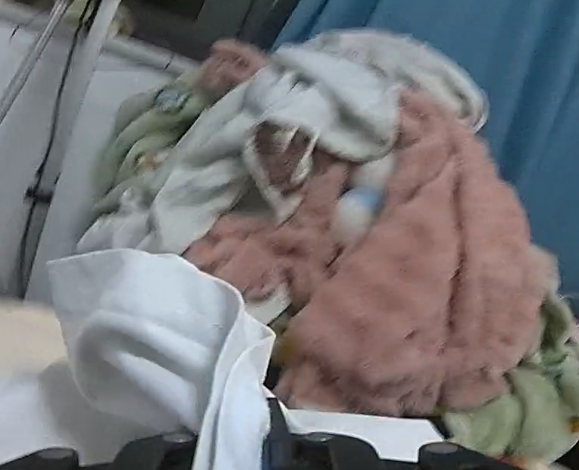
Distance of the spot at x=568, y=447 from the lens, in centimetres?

91.1 cm

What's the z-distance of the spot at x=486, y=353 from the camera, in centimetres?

91.9 cm

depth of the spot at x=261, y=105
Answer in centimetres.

88.5 cm

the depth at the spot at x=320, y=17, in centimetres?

125.4 cm

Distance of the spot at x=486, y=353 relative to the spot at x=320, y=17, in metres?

0.830 m

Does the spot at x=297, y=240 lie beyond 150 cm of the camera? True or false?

false

